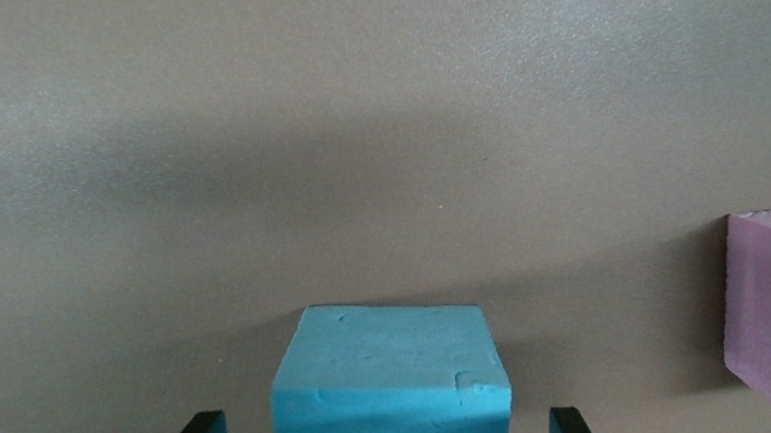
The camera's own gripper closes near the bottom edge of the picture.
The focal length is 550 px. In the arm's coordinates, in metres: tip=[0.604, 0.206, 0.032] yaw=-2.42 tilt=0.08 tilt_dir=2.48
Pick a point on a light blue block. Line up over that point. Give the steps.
Light blue block: pixel (393, 429)
Going straight down, the gripper lands at: (389, 416)
Error right in the picture ≈ 0.003 m
Error up in the picture ≈ 0.011 m (measured in the arm's xy plane; from this camera angle, the point appears below the landing spot)
Picture right, in the arm's axes = (cos(yaw), sin(yaw)) = (cos(-2.42), sin(-2.42)) = (-0.751, -0.661)
Picture up, in the arm's axes = (-sin(yaw), cos(yaw)) = (0.661, -0.751)
Move = error right * picture right + error up * picture up = 0.003 * (-0.751, -0.661) + 0.011 * (0.661, -0.751) = (0.005, -0.010) m
Goal = tip + move = (0.604, 0.206) + (0.005, -0.010) = (0.609, 0.196) m
Length of the move = sqrt(0.005^2 + (-0.010)^2) = 0.011 m
Lined up before the move (within 0.02 m)? 0.011 < 0.02, so yes
